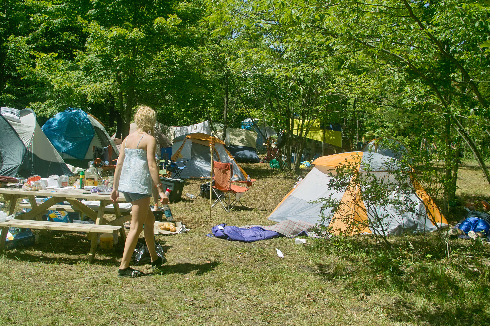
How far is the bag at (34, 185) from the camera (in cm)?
661.1
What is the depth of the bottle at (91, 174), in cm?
642.5
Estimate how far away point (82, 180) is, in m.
6.151
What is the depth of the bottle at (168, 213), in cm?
552.0
